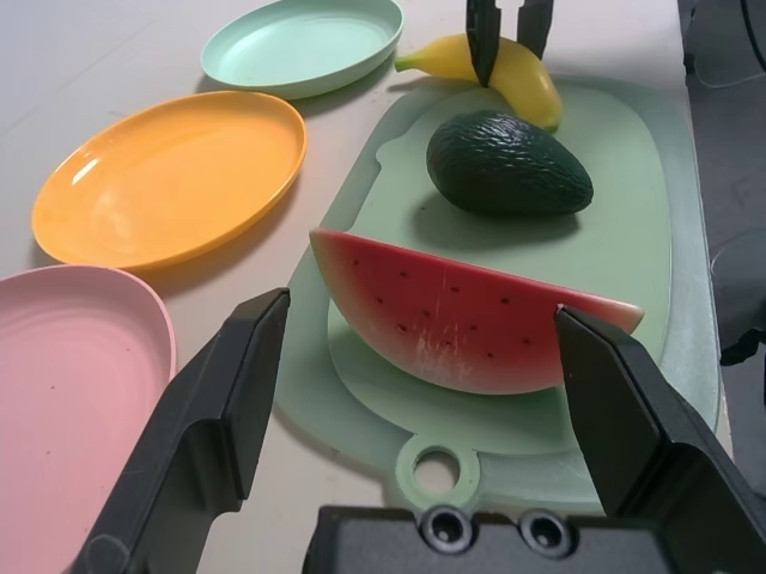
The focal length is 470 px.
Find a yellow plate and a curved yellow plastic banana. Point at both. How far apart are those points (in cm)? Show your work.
Yellow plate: pixel (180, 176), depth ~ 35.7 cm
Curved yellow plastic banana: pixel (522, 80), depth ~ 33.5 cm
Difference in the image plane ~ 26.1 cm
Depth difference = 35.7 - 33.5 = 2.2 cm
Distance = sqrt(difference in the image plane**2 + depth difference**2) = sqrt(26.1**2 + 2.2**2) = 26.2 cm
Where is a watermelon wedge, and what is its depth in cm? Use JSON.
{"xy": [467, 328], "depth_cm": 17.7}
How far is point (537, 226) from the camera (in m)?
0.27
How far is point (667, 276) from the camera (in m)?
0.23
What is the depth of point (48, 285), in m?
0.27
